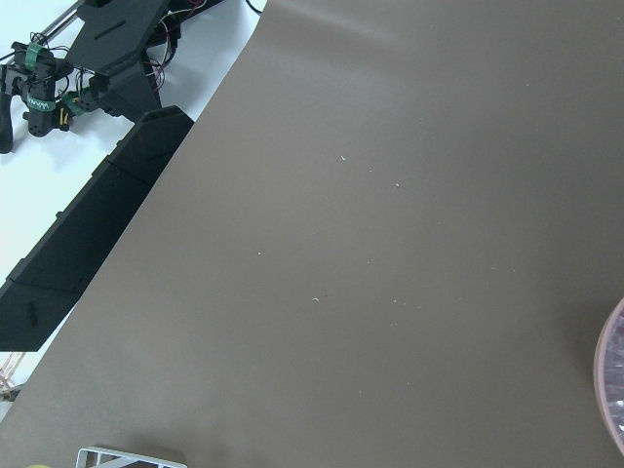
Query: What's the depth of the surface at (105, 35) in this frame?
Result: 63.2 centimetres
Query: How far are the surface at (105, 35) and the surface at (510, 408) from each other?
Result: 68.0 centimetres
Query: distance from camera to the surface at (439, 331)?
Result: 45.2 centimetres
Query: Camera-to-surface at (171, 361) range?
Result: 51.7 centimetres
Query: The surface at (295, 329) vs the surface at (510, 408), which is nearer the lens?
Result: The surface at (510, 408)
Query: The surface at (439, 331) from the surface at (295, 329), distance?
Result: 14.9 centimetres
Query: In this picture, how far from the camera is the surface at (355, 371)?
Result: 46.3 centimetres
